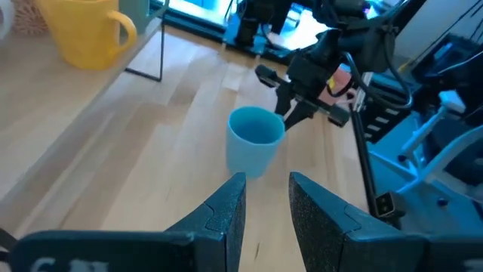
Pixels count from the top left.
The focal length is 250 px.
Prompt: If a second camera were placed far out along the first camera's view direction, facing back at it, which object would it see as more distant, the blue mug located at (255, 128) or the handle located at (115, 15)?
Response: the handle

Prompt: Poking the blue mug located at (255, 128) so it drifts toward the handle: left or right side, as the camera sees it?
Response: right

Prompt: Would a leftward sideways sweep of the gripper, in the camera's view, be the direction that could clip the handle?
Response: yes

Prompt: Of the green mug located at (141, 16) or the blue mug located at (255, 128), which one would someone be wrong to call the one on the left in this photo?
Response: the blue mug

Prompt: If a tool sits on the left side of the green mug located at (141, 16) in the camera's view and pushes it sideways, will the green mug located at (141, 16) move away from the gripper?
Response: no

